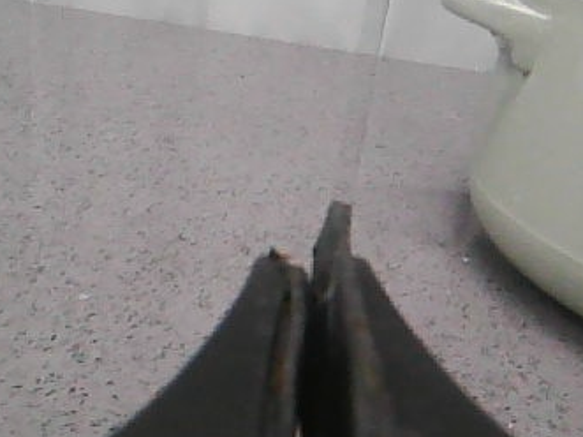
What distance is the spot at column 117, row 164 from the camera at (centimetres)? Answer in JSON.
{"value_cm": 45.6}
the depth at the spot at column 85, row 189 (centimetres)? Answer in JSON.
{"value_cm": 42.0}
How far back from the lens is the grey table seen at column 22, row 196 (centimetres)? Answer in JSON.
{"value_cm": 40.4}
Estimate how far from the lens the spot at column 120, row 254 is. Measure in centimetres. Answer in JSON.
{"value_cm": 36.6}
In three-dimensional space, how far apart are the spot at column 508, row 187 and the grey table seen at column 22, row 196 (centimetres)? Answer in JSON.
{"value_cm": 21.9}
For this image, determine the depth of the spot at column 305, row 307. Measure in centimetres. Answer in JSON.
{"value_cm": 11.2}
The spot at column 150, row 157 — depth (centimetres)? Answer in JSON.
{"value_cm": 47.0}
